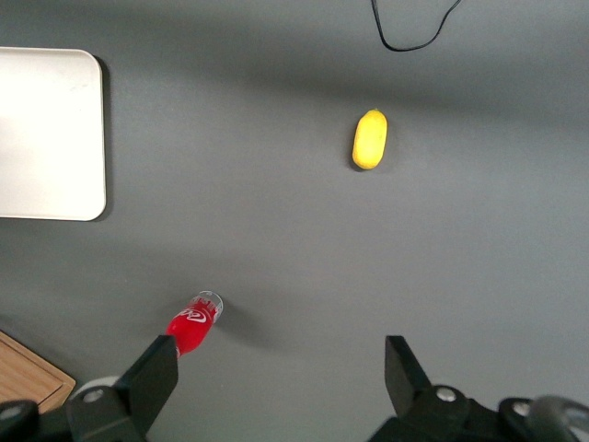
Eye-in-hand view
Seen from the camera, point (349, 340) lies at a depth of 24.2 in.
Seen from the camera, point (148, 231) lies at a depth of 22.9 in.
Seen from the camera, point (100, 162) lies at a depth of 22.2 in.
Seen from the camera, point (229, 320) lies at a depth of 23.8 in.
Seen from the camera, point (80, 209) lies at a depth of 22.6 in.
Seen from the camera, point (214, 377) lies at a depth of 24.5 in.
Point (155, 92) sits 21.6 in from the camera.
